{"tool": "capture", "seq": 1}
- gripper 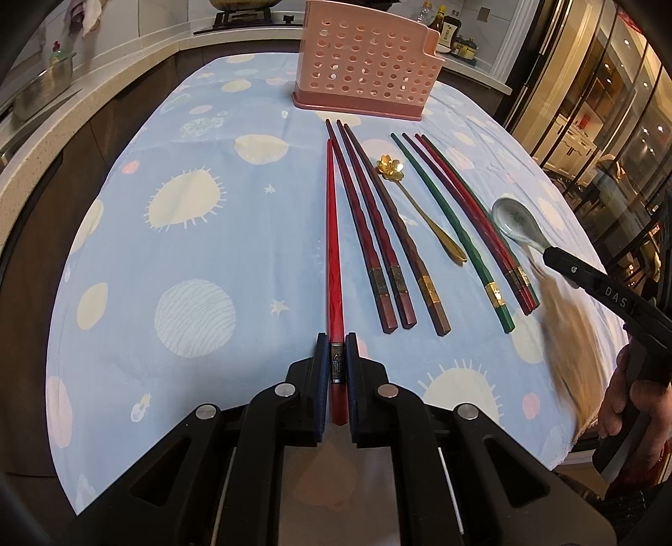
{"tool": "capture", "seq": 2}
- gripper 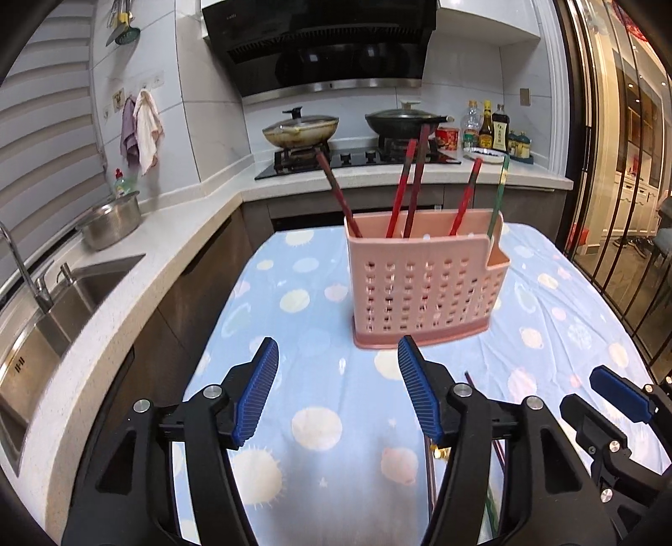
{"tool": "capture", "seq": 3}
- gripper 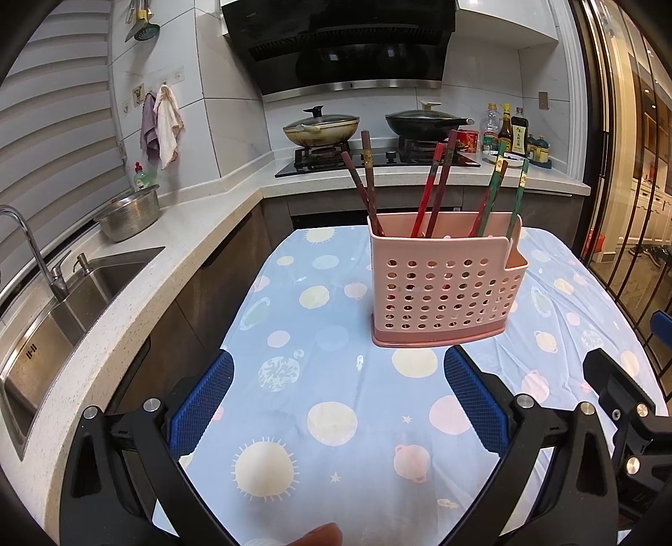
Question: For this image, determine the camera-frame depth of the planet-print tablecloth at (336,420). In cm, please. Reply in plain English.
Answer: It's roughly 23.1 cm from the lens.

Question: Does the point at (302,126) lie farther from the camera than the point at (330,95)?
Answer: no

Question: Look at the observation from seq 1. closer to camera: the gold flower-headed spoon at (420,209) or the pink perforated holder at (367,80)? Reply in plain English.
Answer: Closer: the gold flower-headed spoon

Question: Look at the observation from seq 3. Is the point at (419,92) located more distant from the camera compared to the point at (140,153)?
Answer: yes

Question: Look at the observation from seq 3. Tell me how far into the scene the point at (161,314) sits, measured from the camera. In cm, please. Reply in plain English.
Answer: That's 36.1 cm.

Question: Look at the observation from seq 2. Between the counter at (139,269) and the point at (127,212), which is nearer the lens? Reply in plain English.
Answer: The nearer one is the counter at (139,269).

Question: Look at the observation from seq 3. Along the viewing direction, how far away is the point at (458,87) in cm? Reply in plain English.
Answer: Depth: 98.6 cm.

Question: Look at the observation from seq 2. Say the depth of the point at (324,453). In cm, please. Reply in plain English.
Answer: It's about 20.1 cm away.

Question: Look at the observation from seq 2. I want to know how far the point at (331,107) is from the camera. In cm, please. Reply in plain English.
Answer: 111.8 cm or so.

